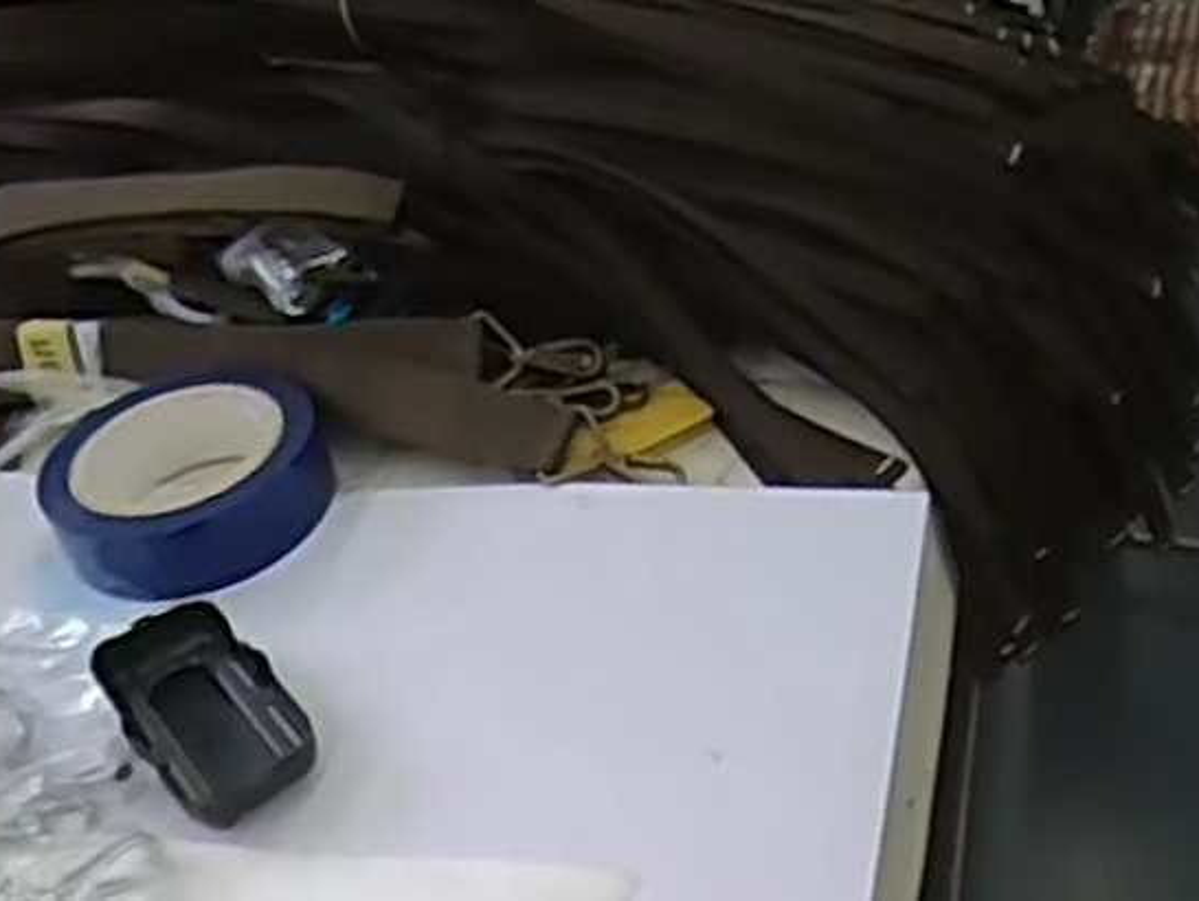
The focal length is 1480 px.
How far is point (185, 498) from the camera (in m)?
0.659
